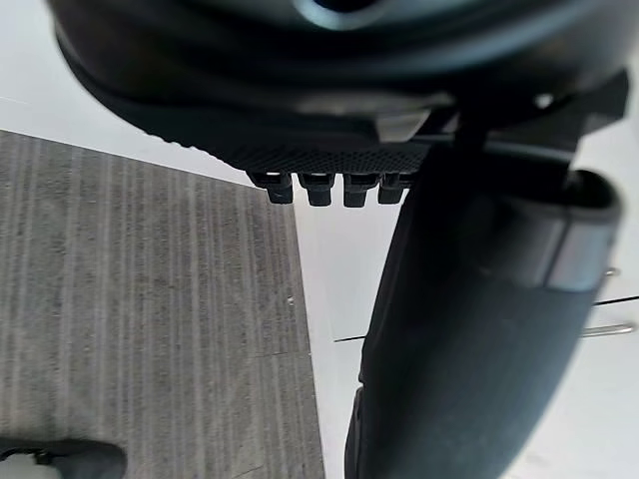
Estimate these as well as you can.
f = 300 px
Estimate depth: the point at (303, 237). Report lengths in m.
approx. 0.803 metres
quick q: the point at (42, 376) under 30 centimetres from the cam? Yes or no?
no
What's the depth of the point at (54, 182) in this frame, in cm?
approx. 51.4 centimetres
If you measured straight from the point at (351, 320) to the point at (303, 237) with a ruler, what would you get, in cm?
approx. 27.9 centimetres
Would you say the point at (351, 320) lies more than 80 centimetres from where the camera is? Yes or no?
no
